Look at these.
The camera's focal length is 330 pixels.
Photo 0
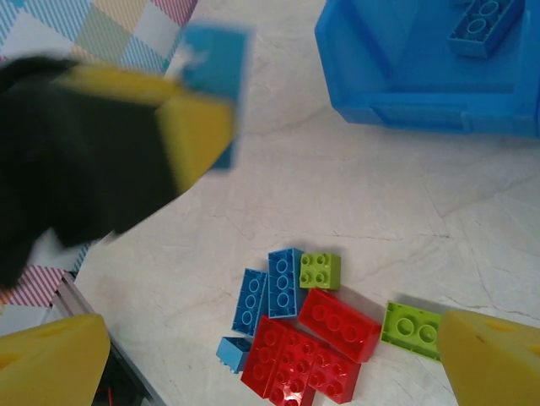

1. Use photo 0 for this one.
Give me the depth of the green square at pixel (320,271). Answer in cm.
29.7 centimeters.
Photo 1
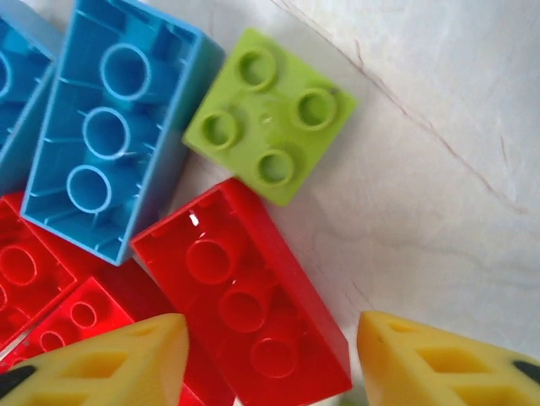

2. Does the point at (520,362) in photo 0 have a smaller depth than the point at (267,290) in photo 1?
Yes.
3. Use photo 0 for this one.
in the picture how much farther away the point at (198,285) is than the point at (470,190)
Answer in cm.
16.6 centimeters.
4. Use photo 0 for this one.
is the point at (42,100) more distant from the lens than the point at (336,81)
No.
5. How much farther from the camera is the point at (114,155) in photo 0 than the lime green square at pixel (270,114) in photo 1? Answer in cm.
3.7 centimeters.
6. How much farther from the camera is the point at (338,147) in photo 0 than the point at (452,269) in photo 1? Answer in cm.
25.4 centimeters.
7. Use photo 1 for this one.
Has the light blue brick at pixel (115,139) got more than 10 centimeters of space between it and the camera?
No.
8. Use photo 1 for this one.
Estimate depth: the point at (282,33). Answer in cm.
9.2 centimeters.
